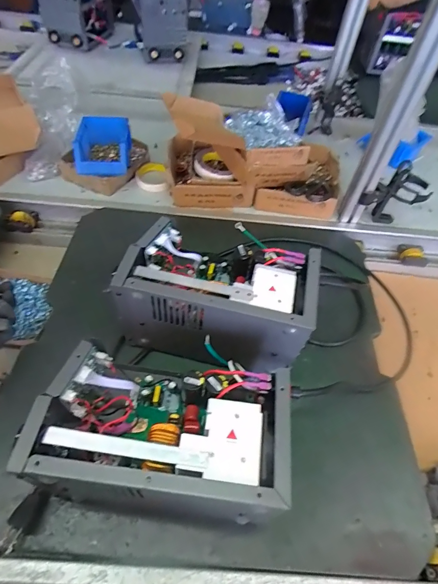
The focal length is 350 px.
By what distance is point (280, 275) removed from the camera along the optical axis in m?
0.478

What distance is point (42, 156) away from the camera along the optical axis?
78.6 centimetres

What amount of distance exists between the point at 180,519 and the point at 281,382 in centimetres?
21.4

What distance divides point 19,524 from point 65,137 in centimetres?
80.7

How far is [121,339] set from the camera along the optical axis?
1.863ft

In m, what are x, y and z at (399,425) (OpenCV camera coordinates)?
(0.270, 0.199, 0.523)

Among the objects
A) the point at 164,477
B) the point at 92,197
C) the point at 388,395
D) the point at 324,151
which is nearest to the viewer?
the point at 164,477

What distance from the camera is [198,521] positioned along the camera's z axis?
424 mm

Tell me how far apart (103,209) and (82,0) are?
0.934 meters

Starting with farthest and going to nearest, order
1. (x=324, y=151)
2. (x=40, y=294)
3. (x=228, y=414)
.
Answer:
(x=324, y=151)
(x=40, y=294)
(x=228, y=414)

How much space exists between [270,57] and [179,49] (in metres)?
0.485

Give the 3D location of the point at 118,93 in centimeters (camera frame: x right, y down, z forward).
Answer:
(-29.1, -57.3, 100.9)

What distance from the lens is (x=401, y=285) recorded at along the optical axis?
0.776m

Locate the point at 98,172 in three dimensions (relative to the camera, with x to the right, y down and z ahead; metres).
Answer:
(-0.260, -0.258, 0.756)

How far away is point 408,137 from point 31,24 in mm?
1299

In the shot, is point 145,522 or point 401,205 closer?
point 145,522

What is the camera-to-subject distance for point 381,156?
67.0 centimetres

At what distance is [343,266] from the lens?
2.308 feet

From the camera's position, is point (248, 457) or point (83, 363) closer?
point (248, 457)

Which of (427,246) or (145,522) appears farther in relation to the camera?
(427,246)

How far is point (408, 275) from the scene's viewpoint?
786 mm

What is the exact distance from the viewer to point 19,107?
83.2 centimetres

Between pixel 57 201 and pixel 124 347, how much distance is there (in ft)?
1.327
